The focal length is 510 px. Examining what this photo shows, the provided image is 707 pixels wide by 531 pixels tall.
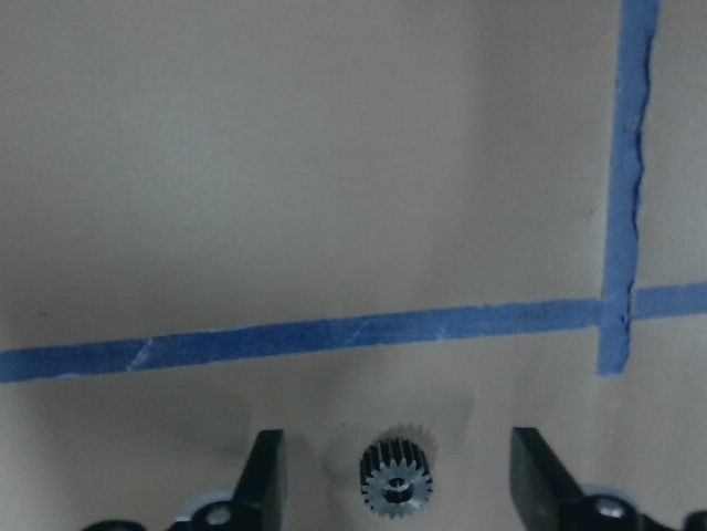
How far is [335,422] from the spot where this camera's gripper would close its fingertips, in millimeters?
21

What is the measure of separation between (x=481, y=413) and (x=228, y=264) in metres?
0.090

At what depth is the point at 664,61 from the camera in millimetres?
133

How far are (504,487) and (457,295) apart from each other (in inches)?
2.76

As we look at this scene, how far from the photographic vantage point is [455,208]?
0.463ft

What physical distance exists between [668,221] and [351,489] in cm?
12.6

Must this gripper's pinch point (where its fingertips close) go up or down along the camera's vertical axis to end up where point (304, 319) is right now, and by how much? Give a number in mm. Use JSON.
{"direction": "up", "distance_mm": 43}

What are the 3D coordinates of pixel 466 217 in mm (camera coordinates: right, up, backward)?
(31, 14, -142)

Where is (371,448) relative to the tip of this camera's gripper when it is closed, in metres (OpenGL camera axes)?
(-0.008, 0.001, 0.000)

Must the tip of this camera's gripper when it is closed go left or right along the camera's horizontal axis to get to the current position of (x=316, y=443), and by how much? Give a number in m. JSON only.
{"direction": "left", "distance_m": 0.025}

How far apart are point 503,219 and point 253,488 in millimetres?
95

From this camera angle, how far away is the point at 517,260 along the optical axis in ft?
0.480

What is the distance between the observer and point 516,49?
13.0 centimetres

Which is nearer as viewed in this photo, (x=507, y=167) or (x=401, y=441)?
(x=507, y=167)

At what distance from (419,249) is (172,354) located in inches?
3.05

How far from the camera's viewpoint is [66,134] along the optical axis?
0.130 meters

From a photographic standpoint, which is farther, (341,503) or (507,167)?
(341,503)

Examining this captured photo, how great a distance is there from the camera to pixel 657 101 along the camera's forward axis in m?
0.136

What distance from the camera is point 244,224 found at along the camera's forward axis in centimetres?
13.9

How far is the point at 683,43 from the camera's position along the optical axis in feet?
0.433

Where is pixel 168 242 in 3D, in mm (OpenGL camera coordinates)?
(-51, 7, -140)

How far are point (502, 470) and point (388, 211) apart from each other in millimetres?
94

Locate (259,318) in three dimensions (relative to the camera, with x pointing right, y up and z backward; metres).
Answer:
(-0.028, -0.014, -0.147)

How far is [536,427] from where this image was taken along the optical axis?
6.41 inches

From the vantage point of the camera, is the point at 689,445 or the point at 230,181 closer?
the point at 230,181
